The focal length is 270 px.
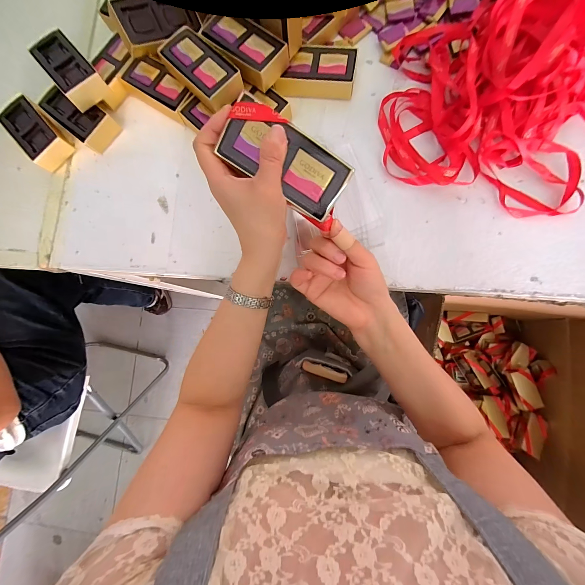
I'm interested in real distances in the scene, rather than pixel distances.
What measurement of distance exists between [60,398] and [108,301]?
33.5 cm

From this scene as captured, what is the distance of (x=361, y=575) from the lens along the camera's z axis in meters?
0.152

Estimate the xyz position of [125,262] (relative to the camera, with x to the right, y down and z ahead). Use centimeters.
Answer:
(-25.0, -4.5, 40.6)

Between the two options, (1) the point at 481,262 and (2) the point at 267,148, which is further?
(1) the point at 481,262

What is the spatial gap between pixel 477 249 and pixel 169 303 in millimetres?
1121

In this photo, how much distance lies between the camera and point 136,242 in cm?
40.8

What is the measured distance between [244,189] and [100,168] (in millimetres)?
348

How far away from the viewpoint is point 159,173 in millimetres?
421

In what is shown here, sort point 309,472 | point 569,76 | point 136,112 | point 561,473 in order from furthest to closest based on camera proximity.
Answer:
point 561,473
point 136,112
point 569,76
point 309,472

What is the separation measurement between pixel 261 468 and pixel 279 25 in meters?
0.520

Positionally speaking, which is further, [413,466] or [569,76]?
[569,76]

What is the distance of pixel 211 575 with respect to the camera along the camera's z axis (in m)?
0.154

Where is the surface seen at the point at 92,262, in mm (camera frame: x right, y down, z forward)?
(-307, -45, 415)

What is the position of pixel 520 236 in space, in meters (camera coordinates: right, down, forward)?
(0.297, -0.074, 0.353)

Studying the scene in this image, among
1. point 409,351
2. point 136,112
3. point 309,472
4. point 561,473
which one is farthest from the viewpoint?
point 561,473

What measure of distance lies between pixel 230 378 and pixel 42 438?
88.8cm

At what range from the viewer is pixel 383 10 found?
412mm

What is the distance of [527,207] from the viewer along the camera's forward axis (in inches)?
13.99

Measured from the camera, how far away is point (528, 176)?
14.19 inches

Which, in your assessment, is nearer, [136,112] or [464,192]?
[464,192]

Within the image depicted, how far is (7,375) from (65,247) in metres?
0.227

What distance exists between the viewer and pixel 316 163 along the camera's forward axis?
0.806 ft

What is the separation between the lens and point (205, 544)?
0.169 meters
